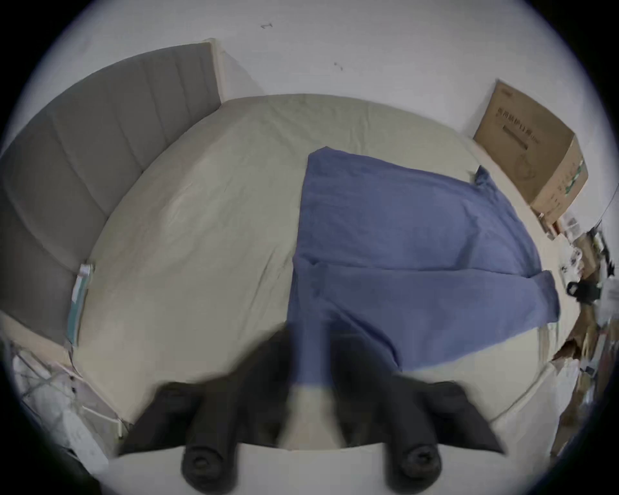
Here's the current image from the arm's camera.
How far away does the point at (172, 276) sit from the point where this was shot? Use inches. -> That's 7.8in.
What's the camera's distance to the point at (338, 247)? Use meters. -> Depth: 0.237m.
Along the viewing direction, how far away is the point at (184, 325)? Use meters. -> 0.169m from the camera.
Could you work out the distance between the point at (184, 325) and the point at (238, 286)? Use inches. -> It's about 3.3in.
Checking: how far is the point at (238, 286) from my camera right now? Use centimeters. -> I'd estimate 20.1cm.
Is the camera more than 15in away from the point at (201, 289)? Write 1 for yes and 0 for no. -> 0
